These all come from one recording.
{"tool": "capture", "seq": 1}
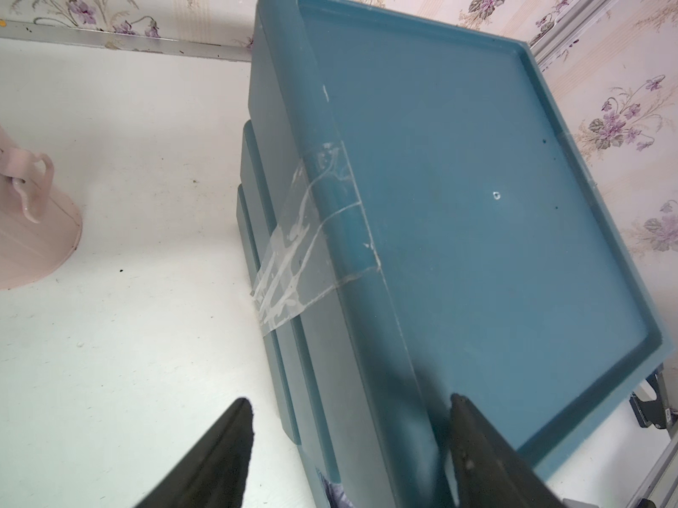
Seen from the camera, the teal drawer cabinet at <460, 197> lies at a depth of 13.2cm.
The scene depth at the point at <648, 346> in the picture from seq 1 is 15.0cm.
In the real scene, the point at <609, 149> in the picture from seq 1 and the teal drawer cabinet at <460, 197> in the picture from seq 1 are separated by 67.1cm, point to point.
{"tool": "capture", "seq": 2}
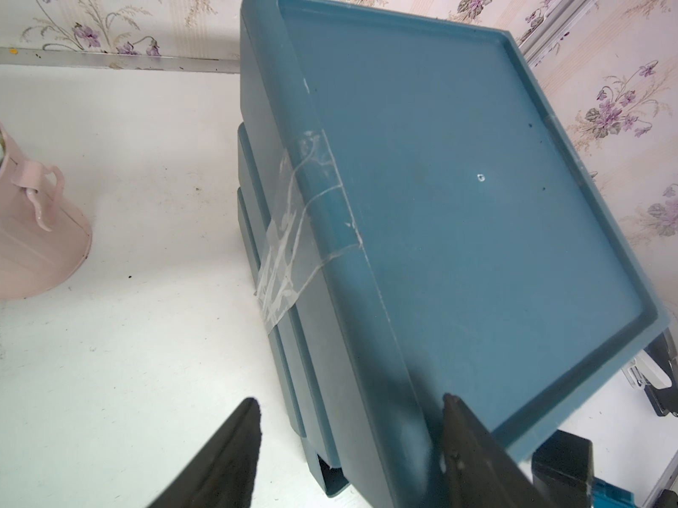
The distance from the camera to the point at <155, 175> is 31.9cm.
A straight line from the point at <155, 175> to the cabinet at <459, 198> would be 32.0cm long.
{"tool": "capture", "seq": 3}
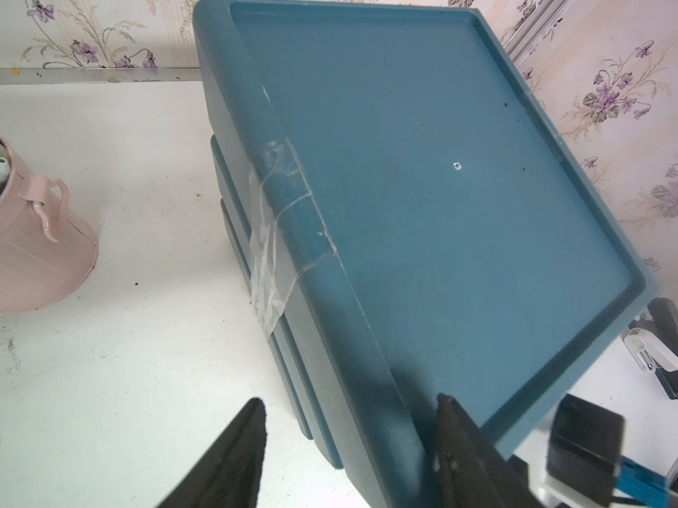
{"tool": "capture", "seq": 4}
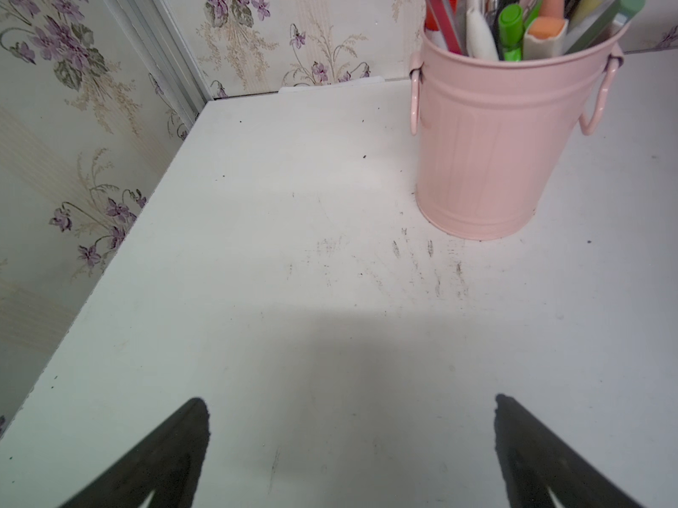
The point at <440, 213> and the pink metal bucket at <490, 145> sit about 6.5cm from each other.
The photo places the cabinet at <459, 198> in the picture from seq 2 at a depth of 13.3cm.
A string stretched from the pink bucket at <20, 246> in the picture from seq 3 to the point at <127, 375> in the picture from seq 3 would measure 12.2cm.
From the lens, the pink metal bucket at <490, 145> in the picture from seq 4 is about 14.7cm away.
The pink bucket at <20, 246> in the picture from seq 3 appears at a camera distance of 20.2cm.
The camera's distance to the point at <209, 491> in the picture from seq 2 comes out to 6.6cm.
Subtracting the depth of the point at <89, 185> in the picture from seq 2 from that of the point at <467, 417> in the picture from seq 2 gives -21.6cm.
